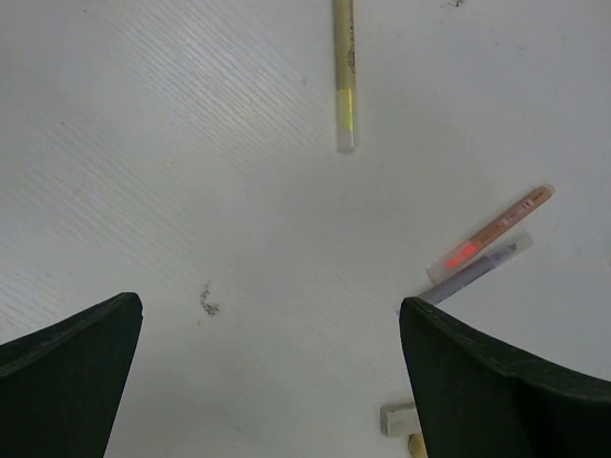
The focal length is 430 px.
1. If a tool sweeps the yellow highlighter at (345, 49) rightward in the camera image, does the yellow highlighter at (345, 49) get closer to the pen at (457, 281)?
yes
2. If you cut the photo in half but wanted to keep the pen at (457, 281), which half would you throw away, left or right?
left
